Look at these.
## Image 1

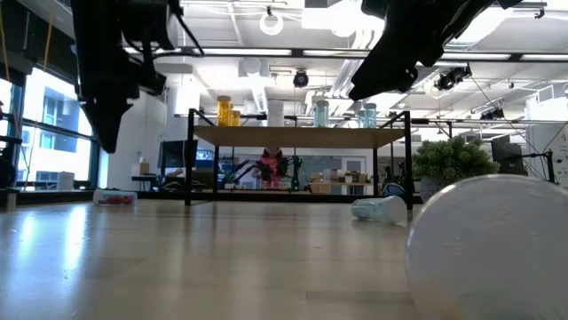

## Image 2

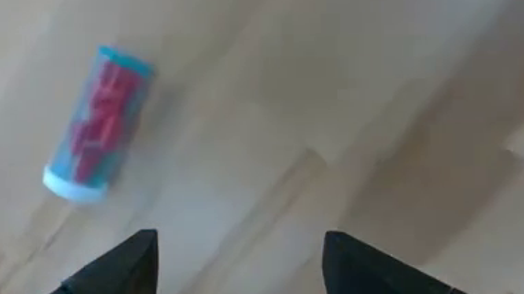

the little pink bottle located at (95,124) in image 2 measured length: 2.7 inches
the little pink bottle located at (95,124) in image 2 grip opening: 1.1 inches
